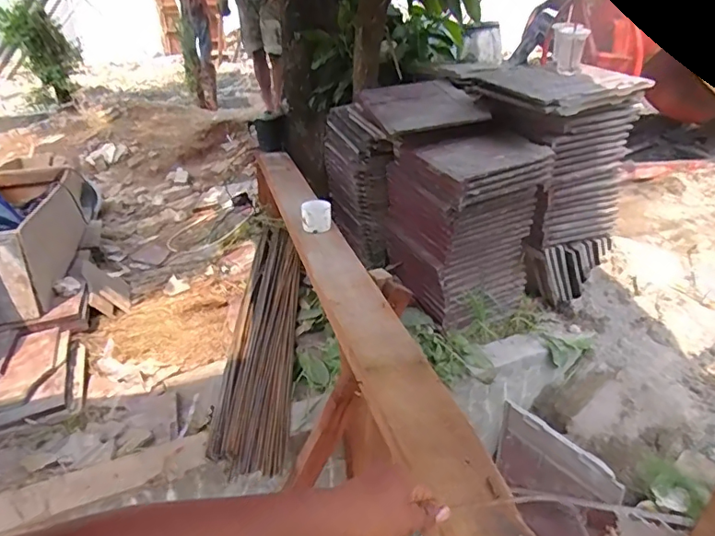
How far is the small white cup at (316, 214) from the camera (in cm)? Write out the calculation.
Endpoints: (316, 199), (316, 233)
True size ≈ 9.5 cm
Size in the image = 233 − 199 = 34 px
Focal length ≈ 520 px
Depth = focal length × true size ÷ size in the image = 520 × 9.5 ÷ 34 = 145.3 cm
